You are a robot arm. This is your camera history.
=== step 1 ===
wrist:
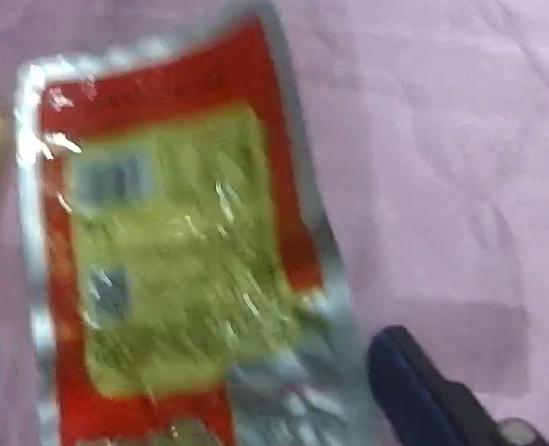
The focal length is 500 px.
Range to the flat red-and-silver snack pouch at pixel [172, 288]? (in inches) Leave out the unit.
4.8
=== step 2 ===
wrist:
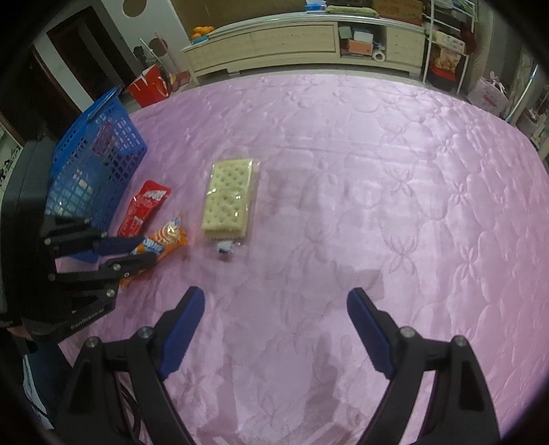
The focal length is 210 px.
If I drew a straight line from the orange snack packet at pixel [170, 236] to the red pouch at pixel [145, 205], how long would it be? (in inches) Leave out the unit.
3.5
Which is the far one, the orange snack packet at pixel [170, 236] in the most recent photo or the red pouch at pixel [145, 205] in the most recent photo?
red pouch
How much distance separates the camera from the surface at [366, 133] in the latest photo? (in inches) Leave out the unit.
8.0
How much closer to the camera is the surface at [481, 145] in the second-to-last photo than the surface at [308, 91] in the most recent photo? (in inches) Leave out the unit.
5.0
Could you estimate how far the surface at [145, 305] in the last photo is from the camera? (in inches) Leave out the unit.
6.8
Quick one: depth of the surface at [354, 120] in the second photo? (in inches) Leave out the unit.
8.5
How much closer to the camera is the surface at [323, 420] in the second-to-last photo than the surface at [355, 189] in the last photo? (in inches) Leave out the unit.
2.7
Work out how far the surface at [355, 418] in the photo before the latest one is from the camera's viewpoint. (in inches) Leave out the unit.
4.4
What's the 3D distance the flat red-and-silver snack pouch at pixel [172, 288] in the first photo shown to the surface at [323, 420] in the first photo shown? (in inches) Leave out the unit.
1.9
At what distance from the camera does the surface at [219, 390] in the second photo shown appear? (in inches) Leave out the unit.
5.1
